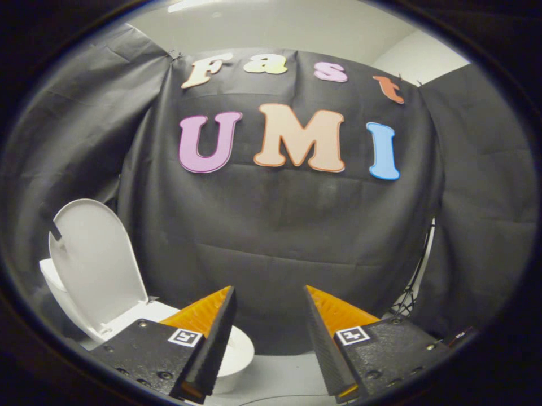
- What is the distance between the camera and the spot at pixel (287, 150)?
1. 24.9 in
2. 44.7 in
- 1
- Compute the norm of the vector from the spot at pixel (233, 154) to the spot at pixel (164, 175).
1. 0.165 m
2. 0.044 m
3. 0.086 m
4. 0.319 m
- 4
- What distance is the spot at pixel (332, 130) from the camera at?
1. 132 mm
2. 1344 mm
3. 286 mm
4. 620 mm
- 4
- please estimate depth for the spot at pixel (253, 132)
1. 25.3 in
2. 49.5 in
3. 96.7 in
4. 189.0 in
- 1
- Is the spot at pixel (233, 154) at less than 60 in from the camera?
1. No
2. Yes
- 2
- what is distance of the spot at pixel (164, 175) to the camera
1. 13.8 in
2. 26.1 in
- 2
